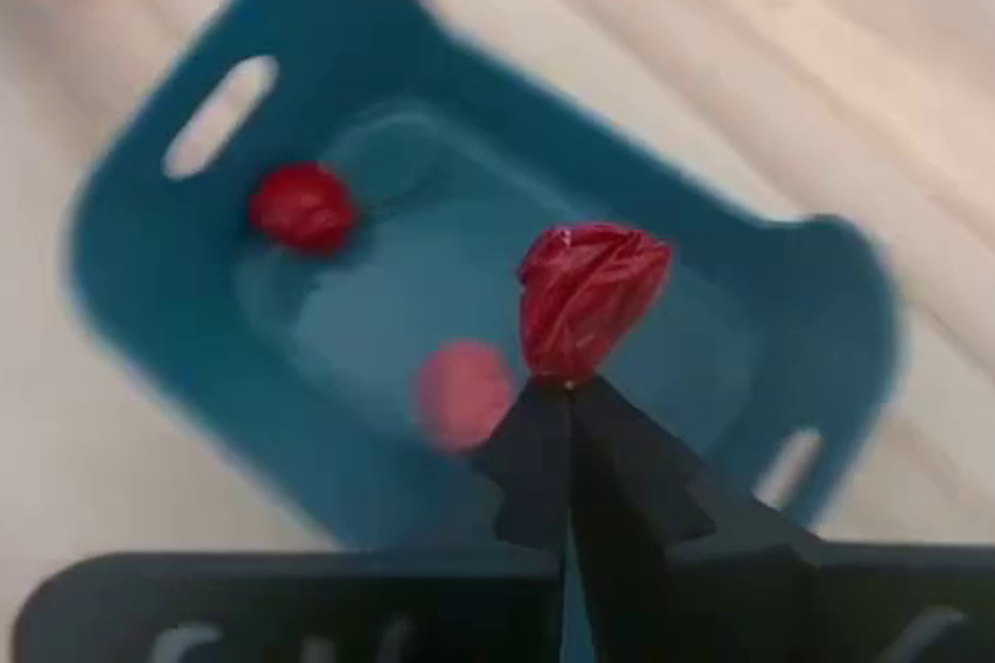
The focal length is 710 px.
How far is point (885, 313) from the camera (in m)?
0.13
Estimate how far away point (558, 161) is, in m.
0.18
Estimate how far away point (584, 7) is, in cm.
21.3
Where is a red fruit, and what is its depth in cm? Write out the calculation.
Location: (302, 211)
Edge pixels: (260, 184), (349, 229)
Size in pixels = √((349 − 260)² + (229 − 184)²) = 100 px
Real size ≈ 2.6 cm
Distance from the camera = focal length × real size / size in pixels = 710 × 2.6 / 100 = 18.5 cm
